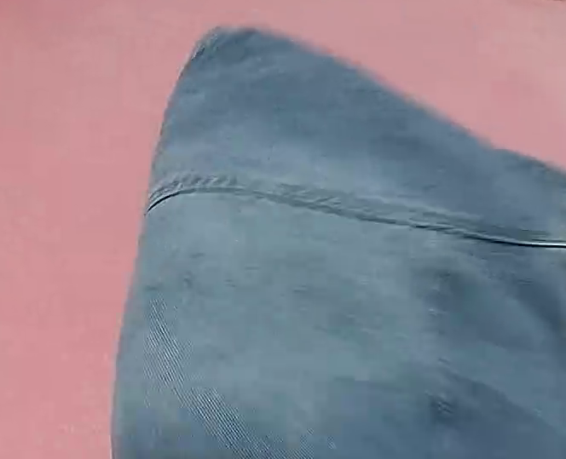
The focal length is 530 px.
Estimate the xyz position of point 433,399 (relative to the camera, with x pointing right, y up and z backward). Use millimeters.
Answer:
(68, -75, -221)

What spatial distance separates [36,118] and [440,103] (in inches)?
15.90

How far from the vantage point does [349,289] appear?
247 mm

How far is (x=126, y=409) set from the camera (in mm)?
193

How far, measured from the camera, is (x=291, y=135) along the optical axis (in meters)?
0.29

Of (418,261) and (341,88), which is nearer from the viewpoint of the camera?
(418,261)

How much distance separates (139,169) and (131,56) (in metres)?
0.20

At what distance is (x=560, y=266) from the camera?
0.26m

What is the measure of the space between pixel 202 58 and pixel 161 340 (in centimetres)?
21.5

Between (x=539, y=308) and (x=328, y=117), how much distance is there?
6.22 inches

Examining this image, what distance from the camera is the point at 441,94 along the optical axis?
536mm

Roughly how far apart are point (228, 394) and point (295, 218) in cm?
10.0

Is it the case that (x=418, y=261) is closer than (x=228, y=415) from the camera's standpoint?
No

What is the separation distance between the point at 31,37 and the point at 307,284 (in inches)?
22.02

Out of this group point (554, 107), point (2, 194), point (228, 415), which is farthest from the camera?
point (554, 107)

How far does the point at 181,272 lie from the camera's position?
0.23 m

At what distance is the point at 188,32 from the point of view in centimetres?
59.0

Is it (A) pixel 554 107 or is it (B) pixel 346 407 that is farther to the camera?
(A) pixel 554 107

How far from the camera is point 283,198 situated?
0.27 metres

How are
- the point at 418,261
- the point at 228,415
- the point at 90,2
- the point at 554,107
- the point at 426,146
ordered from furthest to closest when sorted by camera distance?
the point at 90,2 → the point at 554,107 → the point at 426,146 → the point at 418,261 → the point at 228,415

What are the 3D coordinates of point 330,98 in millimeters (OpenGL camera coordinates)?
(27, 80, -309)

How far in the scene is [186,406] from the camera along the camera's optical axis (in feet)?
0.62

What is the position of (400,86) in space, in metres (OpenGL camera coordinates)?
(0.120, 0.156, -0.537)
